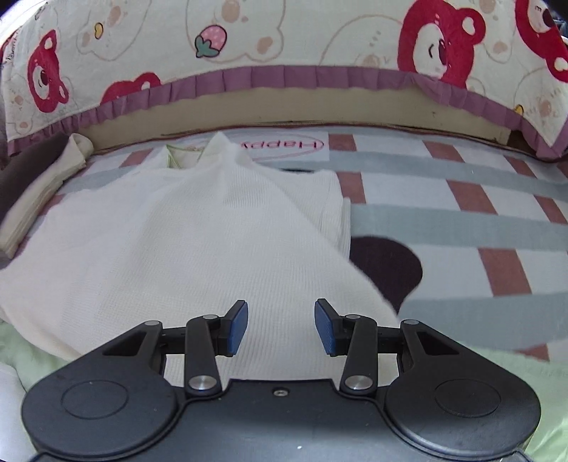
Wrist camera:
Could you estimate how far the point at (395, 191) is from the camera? 0.333 meters
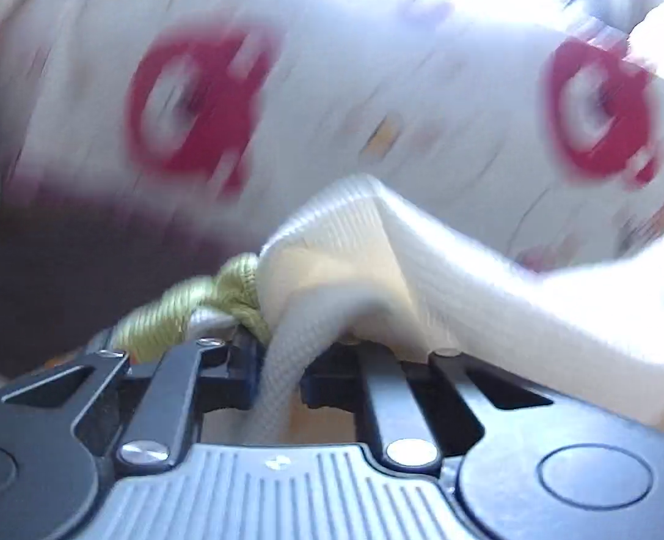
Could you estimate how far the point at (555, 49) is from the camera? 0.557 meters
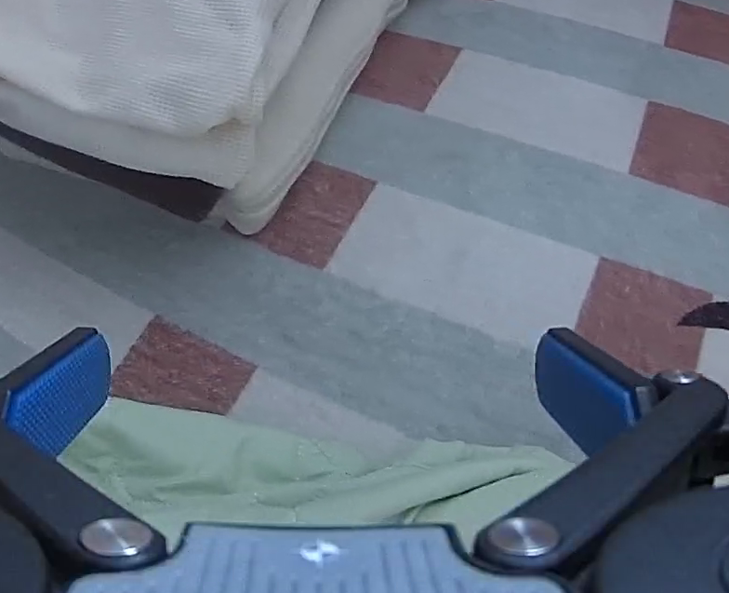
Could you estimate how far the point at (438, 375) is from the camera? 0.345 meters
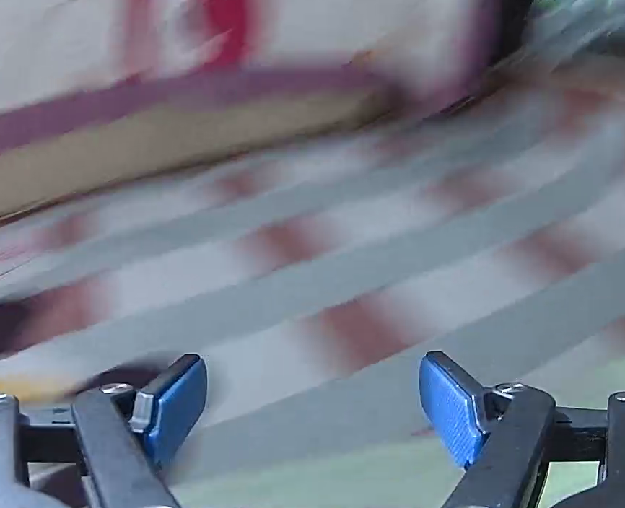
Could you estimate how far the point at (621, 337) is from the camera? 0.372 meters
